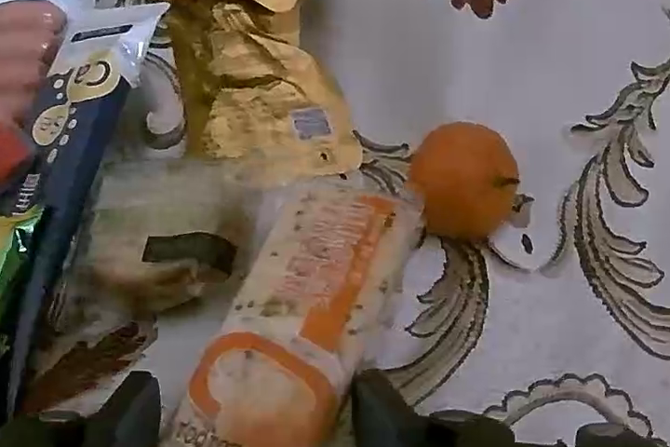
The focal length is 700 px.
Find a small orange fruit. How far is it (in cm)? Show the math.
Location: (464, 180)
Opposite edges: (459, 242), (467, 122)
Size in pixels = sqrt((467 - 459)^2 + (242 - 122)^2) = 120 px
True size: about 3.7 cm
Distance = focal length * true size / size in pixels = 700 * 3.7 / 120 = 21.6 cm
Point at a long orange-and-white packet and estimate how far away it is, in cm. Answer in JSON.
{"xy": [294, 371], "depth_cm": 15.4}
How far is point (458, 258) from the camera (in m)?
0.208
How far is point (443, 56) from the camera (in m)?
0.245
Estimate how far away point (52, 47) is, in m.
0.267
